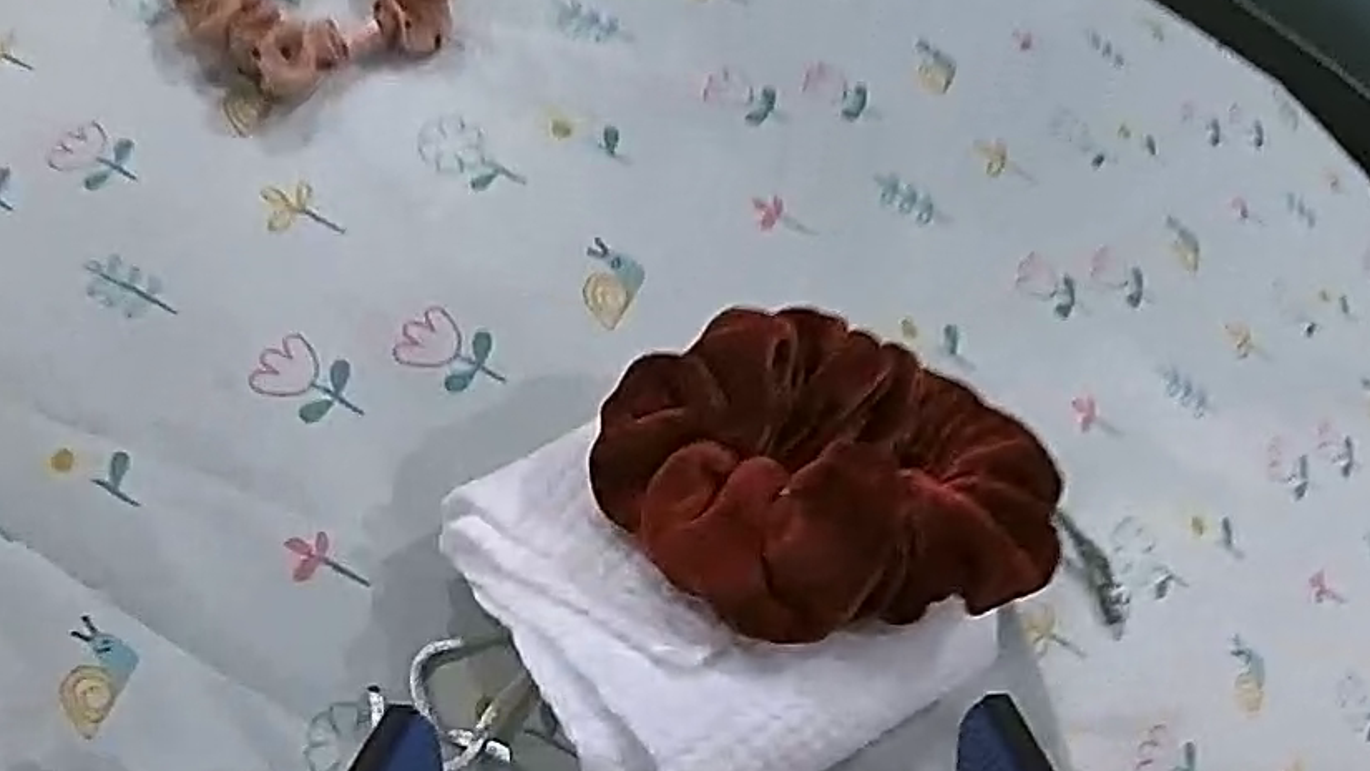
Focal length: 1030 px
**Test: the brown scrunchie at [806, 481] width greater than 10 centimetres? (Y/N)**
N

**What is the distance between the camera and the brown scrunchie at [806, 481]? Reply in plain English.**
Along the camera's viewing axis, the brown scrunchie at [806, 481] is 16.4 centimetres out.

